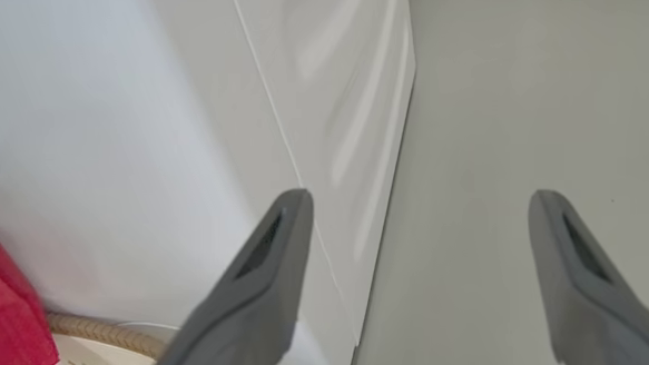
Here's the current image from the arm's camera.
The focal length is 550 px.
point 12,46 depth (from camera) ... 21 centimetres
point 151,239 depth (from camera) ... 30 centimetres
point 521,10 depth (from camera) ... 73 centimetres
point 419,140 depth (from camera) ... 61 centimetres
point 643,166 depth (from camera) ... 52 centimetres
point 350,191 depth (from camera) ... 42 centimetres
